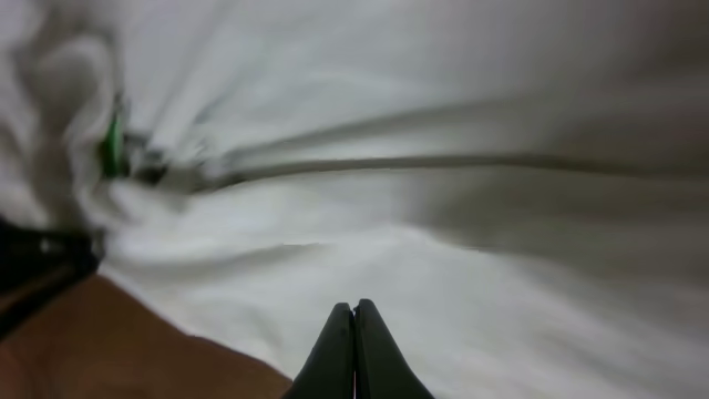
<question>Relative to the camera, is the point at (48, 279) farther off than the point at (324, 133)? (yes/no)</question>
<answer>yes</answer>
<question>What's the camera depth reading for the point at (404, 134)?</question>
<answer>roughly 136 mm</answer>
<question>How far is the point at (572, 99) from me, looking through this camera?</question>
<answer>roughly 107 mm</answer>
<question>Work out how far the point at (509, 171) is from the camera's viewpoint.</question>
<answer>roughly 119 mm</answer>
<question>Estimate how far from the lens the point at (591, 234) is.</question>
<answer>roughly 108 mm</answer>
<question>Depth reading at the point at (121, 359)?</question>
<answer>roughly 275 mm</answer>
